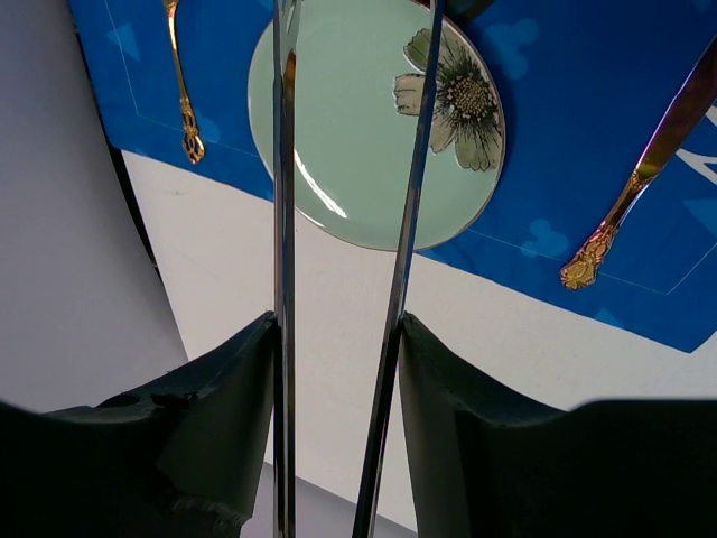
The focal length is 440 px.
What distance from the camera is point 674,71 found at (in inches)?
9.40

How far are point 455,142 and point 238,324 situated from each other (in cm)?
40.7

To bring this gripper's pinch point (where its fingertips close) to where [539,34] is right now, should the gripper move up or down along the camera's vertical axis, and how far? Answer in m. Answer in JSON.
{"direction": "up", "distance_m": 0.156}

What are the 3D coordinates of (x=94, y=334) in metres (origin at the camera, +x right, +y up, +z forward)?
(-0.342, -0.076, 0.564)

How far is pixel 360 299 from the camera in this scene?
0.468m

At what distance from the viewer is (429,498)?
0.087 metres

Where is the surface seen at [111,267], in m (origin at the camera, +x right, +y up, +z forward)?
(-0.314, 0.011, 0.554)

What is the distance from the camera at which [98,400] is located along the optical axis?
608mm

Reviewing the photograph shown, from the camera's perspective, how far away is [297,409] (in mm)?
694

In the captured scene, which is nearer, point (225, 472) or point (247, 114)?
point (225, 472)

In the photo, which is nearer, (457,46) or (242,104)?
(457,46)

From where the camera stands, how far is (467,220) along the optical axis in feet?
1.084

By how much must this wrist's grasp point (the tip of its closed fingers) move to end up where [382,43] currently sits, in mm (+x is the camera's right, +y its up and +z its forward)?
(22, 168, 135)

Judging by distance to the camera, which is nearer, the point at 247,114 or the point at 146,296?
the point at 247,114

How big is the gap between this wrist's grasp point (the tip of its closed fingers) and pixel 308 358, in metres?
0.447

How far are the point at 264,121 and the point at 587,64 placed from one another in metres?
0.231

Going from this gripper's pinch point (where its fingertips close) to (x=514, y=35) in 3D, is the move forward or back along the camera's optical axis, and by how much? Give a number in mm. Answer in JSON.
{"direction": "forward", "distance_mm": 107}

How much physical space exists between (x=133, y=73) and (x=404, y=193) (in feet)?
0.886

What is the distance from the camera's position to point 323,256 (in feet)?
1.468

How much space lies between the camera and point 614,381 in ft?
1.319

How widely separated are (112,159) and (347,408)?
1.435ft

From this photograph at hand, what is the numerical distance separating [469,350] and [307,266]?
19.1 centimetres

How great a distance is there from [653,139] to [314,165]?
24.1 cm

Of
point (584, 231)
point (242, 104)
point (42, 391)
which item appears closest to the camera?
point (584, 231)

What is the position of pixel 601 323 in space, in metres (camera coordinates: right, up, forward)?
(0.204, -0.040, 0.367)

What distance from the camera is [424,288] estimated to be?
42.1 cm

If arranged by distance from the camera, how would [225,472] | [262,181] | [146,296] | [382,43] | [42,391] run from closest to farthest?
[225,472]
[382,43]
[262,181]
[42,391]
[146,296]
